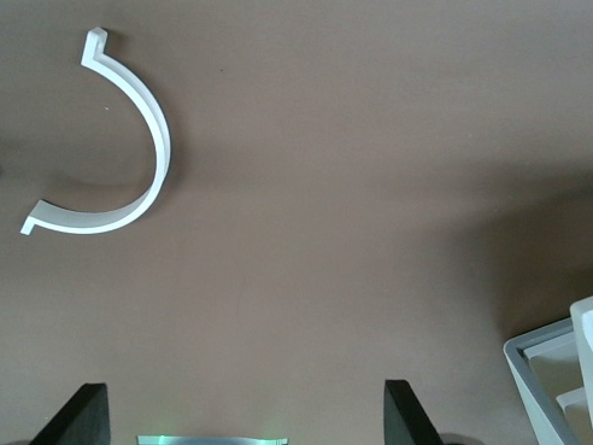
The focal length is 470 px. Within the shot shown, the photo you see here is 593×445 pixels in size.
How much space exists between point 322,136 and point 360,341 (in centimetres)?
24.9

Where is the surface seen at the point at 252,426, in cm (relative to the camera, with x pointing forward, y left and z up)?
(59.9, 5.7, -26.1)

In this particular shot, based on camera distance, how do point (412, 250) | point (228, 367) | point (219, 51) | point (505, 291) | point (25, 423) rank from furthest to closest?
1. point (25, 423)
2. point (228, 367)
3. point (505, 291)
4. point (412, 250)
5. point (219, 51)

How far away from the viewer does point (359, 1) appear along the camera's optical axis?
0.35 metres

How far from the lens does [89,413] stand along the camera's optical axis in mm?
134

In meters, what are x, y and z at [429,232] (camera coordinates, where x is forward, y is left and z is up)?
(0.460, -0.129, -0.009)

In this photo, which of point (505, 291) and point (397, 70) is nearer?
point (397, 70)

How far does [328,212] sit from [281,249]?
6.0 cm

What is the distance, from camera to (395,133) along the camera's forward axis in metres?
0.41

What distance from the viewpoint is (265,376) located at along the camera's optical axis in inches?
21.75

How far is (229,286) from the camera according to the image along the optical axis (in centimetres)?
48.0

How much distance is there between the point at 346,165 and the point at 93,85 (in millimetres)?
223

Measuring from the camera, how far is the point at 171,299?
0.49 metres

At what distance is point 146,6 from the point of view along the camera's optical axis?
1.120 feet

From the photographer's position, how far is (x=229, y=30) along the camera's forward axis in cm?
35.4

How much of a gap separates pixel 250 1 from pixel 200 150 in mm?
127

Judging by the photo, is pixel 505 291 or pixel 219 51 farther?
pixel 505 291

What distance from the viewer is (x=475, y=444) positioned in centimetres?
64.0

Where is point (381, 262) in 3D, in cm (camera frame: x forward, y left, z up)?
(47.5, -8.5, -4.0)

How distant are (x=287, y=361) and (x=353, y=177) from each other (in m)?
0.24

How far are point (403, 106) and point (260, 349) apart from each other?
0.30 meters

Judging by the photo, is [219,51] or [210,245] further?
[210,245]

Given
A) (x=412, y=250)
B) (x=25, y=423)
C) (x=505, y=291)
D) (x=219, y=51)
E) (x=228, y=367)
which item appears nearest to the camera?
(x=219, y=51)
